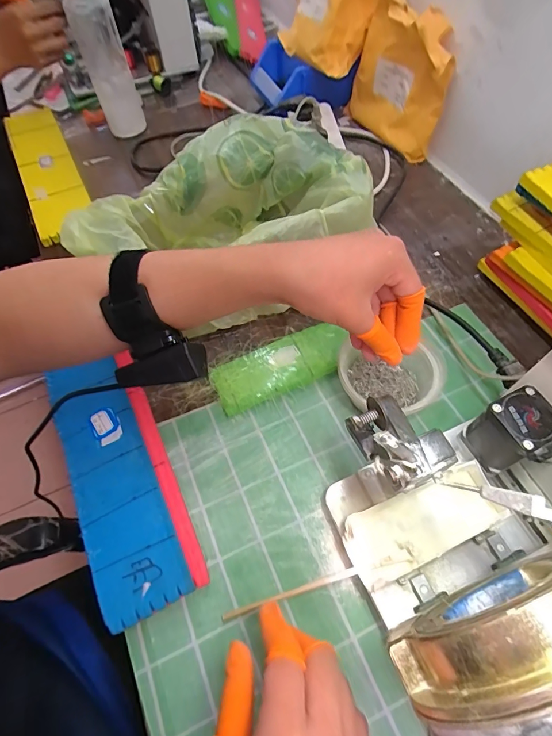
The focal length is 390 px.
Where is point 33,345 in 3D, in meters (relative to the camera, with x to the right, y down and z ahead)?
(-0.182, -0.017, 0.290)

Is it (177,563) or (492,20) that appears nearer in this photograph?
(177,563)

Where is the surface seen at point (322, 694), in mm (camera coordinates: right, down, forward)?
(26, 181, 214)

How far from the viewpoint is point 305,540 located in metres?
0.34

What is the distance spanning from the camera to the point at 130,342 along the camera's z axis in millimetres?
304

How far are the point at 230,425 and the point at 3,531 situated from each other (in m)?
0.26

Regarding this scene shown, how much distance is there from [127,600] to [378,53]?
80.5cm

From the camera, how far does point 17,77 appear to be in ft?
3.59

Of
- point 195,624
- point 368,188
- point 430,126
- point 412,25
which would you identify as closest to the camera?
point 195,624

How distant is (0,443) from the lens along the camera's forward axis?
1.24 metres

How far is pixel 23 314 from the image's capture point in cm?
27.6

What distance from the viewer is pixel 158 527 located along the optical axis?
1.090ft

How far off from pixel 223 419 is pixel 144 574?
15.5 centimetres

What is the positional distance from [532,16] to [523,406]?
45.7 cm

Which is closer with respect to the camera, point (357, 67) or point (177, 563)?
point (177, 563)

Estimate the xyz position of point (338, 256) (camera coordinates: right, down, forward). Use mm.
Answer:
(45, -80, 278)

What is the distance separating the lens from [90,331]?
0.29m

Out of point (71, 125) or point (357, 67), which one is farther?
point (71, 125)

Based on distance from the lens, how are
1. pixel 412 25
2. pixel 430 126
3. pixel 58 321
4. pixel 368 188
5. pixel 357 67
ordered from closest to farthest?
1. pixel 58 321
2. pixel 368 188
3. pixel 412 25
4. pixel 430 126
5. pixel 357 67

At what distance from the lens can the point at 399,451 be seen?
0.786ft

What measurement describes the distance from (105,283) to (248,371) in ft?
0.59

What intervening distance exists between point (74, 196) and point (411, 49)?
1.822 feet

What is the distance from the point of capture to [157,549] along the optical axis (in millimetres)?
323
